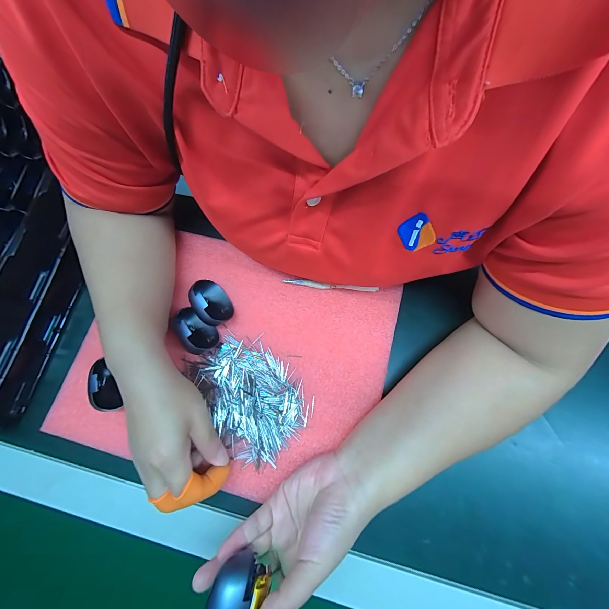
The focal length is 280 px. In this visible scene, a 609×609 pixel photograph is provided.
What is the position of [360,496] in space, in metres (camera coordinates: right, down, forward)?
(0.046, 0.157, 0.225)

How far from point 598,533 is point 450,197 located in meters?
0.355

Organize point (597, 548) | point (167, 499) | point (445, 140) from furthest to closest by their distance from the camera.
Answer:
1. point (597, 548)
2. point (167, 499)
3. point (445, 140)

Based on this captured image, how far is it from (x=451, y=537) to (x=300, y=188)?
34.6cm

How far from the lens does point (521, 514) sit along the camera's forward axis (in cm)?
26.8

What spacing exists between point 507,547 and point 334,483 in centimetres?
18.6

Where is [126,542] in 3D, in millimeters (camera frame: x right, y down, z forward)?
(-777, 1038, 1202)

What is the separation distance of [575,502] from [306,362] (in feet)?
0.976

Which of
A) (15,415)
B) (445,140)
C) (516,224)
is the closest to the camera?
(445,140)

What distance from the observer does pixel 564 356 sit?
228mm

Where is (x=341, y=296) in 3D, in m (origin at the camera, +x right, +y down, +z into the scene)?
(0.043, -0.010, 0.326)

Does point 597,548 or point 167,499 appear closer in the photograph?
point 167,499

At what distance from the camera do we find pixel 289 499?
0.250 m

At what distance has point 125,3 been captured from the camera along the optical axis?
0.457 feet

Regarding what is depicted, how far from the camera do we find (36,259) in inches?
11.99

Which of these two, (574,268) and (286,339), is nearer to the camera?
(574,268)

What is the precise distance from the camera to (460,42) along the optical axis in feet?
0.398

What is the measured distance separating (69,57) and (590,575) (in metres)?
0.569

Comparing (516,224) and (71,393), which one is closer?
(516,224)

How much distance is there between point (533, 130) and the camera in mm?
131

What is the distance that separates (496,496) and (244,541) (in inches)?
9.62

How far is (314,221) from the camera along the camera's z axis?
224 mm

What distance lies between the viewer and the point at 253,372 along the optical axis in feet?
0.994
